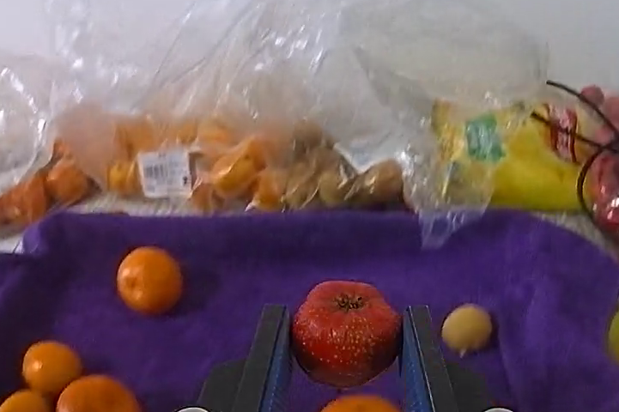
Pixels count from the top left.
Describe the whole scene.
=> A two-fingered gripper is holding a round red fruit with pale speckles over a purple cloth. Several orange citrus fruits and a small tan round item lie on the cloth. Behind it, clear plastic bags with orange and brownish produce and a yellow package sit against a pale wall.
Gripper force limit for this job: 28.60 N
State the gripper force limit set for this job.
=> The gripper force limit is 28.60 N.
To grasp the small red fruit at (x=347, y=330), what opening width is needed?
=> 2.4 cm.
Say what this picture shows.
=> A gripper holds a speckled red fruit above a purple cloth with orange fruits and a small tan round item on it, with plastic bags behind.
